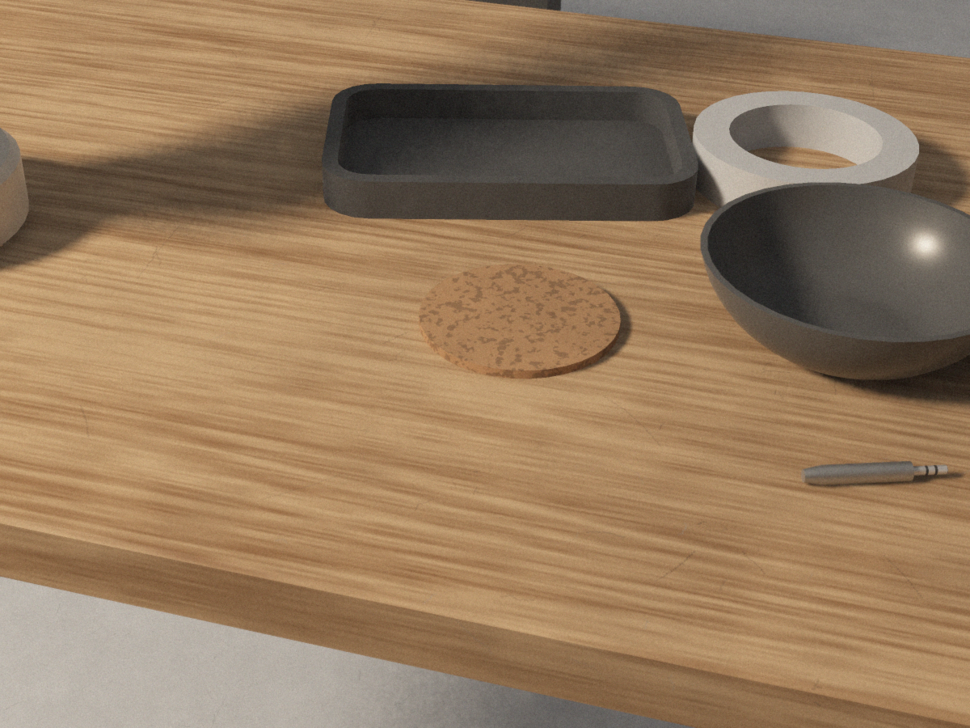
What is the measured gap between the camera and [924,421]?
1.852ft

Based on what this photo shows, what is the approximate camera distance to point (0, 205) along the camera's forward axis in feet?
2.138

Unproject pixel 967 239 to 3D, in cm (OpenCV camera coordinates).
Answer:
(20.6, -5.3, 62.1)

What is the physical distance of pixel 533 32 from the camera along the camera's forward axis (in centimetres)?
90.2

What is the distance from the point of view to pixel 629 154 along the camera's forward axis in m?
0.752

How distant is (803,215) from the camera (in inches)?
25.41

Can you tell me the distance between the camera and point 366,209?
0.692m

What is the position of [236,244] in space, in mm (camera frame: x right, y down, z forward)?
(-115, -55, 671)

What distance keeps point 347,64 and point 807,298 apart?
34.7 cm

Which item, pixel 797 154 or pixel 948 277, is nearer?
pixel 948 277

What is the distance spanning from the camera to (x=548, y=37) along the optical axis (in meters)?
0.895

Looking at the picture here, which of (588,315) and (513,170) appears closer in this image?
(588,315)

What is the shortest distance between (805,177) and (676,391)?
0.164 metres

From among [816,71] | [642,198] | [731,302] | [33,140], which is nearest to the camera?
[731,302]

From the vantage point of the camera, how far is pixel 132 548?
49.6 cm

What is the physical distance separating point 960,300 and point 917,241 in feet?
0.124

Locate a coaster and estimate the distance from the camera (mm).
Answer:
[519, 321], 612 mm

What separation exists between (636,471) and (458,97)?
0.312 meters
